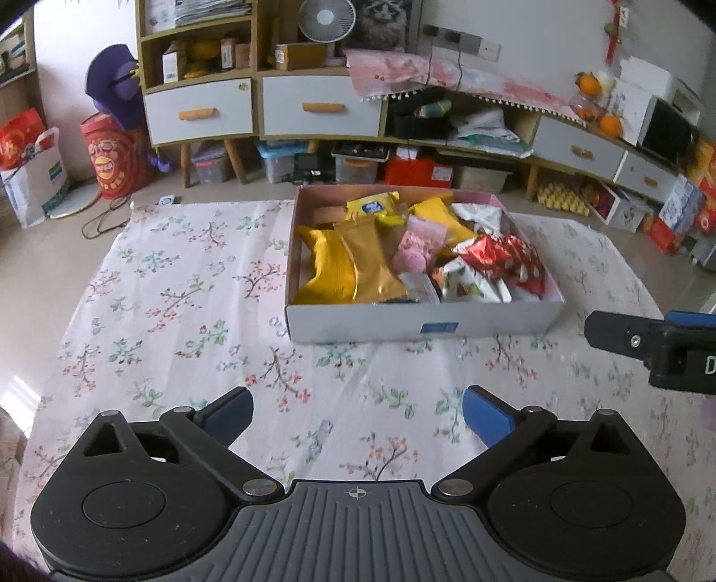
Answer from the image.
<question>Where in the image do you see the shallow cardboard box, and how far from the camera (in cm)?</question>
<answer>(x=380, y=324), 27 centimeters</answer>
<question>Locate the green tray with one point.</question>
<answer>No green tray in view, so I can't say.</answer>
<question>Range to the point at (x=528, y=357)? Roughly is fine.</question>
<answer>About 28 centimeters</answer>
